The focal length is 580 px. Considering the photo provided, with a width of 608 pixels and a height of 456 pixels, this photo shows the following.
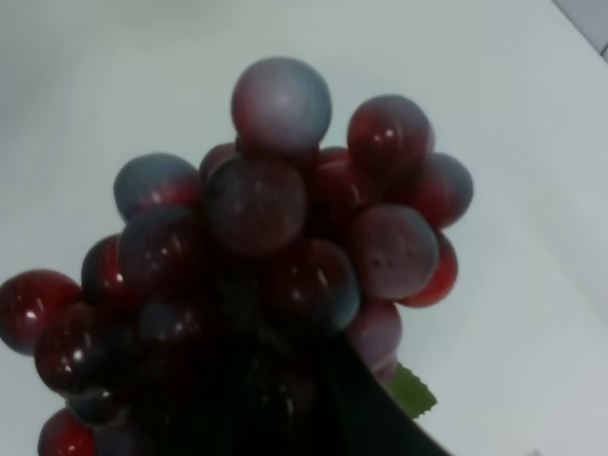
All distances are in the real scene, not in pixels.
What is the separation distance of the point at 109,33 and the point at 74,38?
0.074ft

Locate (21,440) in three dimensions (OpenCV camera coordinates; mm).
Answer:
(-136, 95, 278)

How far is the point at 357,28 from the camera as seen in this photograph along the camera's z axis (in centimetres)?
42.2

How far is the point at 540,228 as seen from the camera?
14.72 inches

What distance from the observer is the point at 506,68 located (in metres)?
0.426

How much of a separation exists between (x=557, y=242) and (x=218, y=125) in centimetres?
22.8

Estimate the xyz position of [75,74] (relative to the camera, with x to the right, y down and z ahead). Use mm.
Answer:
(-150, -106, 377)

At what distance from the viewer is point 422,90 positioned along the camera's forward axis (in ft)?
1.334

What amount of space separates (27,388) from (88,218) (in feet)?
0.324

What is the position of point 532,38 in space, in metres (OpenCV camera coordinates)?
(0.168, -0.152, 0.443)

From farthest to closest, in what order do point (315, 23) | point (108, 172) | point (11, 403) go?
1. point (315, 23)
2. point (108, 172)
3. point (11, 403)

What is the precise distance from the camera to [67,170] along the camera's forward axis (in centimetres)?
34.9

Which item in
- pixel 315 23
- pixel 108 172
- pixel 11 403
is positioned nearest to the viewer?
pixel 11 403

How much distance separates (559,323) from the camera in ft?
1.143

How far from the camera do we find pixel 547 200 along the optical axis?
38.3 cm

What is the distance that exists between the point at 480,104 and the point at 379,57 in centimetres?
7.8

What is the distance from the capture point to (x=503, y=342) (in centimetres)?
33.7

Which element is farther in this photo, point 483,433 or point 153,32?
point 153,32

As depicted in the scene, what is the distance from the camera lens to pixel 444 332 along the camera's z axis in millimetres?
334

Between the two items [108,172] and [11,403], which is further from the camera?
[108,172]

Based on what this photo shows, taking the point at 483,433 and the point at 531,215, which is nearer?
the point at 483,433

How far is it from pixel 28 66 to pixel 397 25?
0.254 meters

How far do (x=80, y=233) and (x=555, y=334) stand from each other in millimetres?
281
